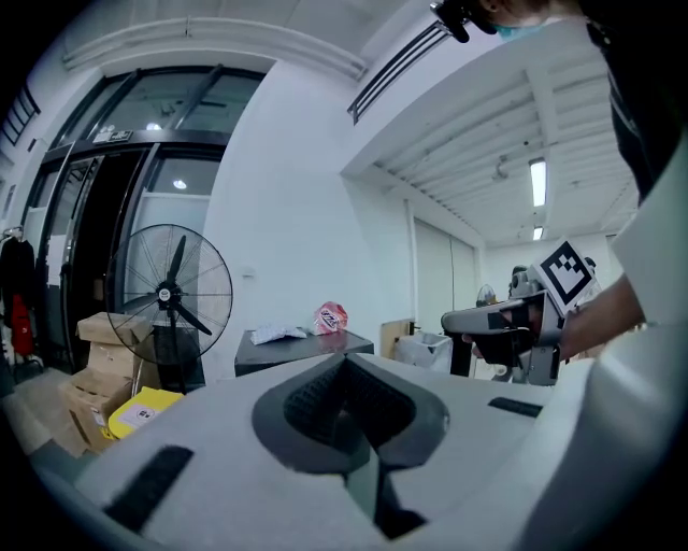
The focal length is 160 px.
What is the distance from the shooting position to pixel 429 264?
268.8 cm

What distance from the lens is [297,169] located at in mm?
1407

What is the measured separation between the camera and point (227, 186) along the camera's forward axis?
1.074 meters

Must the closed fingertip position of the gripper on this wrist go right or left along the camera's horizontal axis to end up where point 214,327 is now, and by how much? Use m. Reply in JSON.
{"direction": "left", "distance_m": 0.806}

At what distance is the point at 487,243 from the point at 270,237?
19.589ft

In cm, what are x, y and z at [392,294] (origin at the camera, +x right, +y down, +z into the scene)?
(59.0, 24.4, 193.5)

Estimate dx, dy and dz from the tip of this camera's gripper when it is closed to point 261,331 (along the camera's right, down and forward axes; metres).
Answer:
(-0.413, 0.228, 0.609)

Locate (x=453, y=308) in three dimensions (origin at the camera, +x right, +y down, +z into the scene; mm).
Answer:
(2360, 740, 3121)

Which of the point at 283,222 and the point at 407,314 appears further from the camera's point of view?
the point at 407,314

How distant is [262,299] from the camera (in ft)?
3.903

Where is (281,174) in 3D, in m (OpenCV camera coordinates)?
(-0.594, -0.931, 1.322)

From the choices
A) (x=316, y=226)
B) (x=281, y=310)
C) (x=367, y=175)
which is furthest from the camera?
(x=367, y=175)

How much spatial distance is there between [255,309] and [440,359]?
1865mm

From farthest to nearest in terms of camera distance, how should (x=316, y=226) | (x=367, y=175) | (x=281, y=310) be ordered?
(x=367, y=175)
(x=316, y=226)
(x=281, y=310)

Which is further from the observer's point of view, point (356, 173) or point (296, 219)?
point (356, 173)

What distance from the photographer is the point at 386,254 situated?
6.351ft

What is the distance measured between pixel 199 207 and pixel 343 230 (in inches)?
58.00

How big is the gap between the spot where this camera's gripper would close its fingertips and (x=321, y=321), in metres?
0.837

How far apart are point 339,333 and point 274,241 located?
897mm

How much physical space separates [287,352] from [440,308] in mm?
2992

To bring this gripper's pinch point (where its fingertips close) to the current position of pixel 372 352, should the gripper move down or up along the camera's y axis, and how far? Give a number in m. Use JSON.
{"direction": "down", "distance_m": 0.315}

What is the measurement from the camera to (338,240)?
1593 mm

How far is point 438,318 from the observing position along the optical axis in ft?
8.885

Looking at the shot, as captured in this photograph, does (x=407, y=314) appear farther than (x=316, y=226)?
Yes

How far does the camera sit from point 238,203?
3.690 ft

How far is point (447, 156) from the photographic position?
1.524 meters

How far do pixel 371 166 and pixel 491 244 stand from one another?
488.2cm
